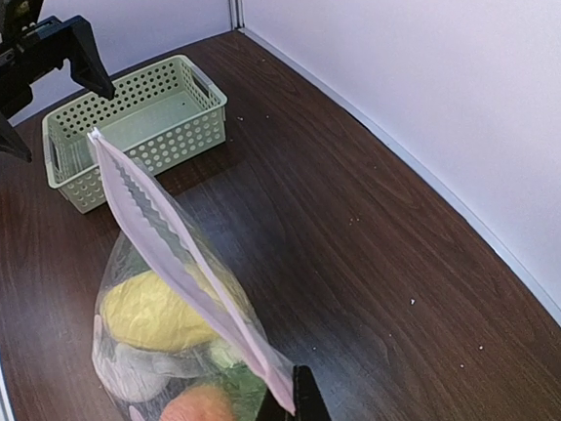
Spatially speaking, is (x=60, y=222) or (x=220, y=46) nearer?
(x=60, y=222)

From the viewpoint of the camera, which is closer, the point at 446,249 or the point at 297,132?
the point at 446,249

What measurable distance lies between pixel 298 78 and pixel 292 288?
0.447 m

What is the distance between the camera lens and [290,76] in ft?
2.146

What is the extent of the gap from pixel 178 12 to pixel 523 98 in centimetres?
78.9

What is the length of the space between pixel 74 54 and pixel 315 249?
35.9cm

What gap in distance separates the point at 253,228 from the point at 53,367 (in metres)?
0.337

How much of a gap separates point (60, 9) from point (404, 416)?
0.960 metres

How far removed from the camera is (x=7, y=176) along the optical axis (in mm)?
513

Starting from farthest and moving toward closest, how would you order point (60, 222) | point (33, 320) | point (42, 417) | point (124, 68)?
1. point (124, 68)
2. point (60, 222)
3. point (33, 320)
4. point (42, 417)

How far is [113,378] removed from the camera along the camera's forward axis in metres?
0.198

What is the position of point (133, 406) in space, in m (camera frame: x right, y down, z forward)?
(-0.103, 0.137, 0.188)

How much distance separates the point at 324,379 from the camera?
1.096 ft

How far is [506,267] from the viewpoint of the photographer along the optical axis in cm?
40.2

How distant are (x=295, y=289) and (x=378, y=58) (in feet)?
1.283

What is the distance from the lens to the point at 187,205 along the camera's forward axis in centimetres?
46.8

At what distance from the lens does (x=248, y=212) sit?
462 mm

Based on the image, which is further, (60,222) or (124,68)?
(124,68)

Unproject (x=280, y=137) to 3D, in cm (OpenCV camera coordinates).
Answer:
(0.0, -12.3, 54.8)

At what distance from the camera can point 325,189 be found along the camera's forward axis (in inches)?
19.04

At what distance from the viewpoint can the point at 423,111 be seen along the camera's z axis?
0.470 meters

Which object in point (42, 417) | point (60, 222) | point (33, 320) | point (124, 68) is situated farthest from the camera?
point (124, 68)

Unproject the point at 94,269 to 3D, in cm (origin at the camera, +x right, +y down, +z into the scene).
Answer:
(-26.0, 8.2, 40.8)
